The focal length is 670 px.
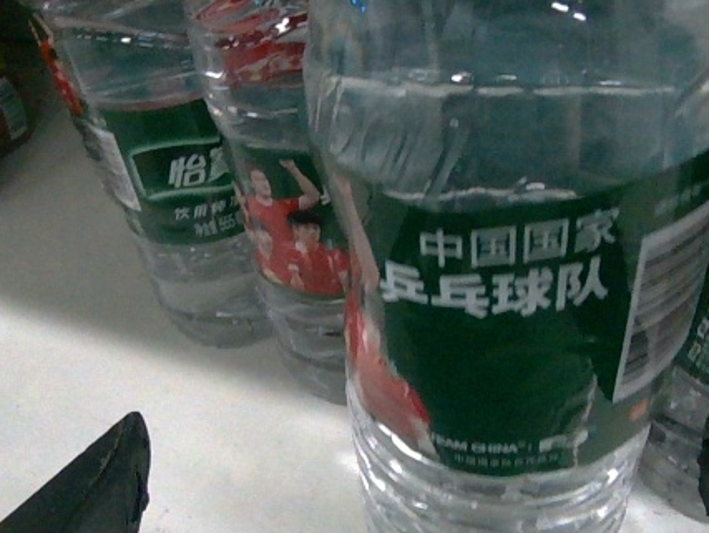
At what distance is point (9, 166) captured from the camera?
1.339 ft

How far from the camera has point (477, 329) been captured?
0.084 meters

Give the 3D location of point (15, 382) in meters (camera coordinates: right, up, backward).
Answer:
(-0.144, -0.049, -0.279)

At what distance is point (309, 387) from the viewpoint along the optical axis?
254 millimetres

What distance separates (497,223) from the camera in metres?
0.074

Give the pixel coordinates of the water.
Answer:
[513,299]

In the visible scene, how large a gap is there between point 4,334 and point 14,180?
134mm

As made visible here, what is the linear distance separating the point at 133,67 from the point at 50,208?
0.673ft

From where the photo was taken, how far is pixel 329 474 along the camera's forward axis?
0.231 m

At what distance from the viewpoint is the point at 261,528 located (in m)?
0.218

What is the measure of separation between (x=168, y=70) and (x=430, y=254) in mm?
147

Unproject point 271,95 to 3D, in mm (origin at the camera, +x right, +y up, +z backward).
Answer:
(-21, 43, -168)

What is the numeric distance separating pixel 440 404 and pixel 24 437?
219 millimetres

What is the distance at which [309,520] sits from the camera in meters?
0.219

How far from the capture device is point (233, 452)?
242 mm

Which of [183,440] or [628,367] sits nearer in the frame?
[628,367]

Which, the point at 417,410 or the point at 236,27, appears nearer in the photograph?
the point at 417,410

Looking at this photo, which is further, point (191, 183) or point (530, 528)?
point (191, 183)
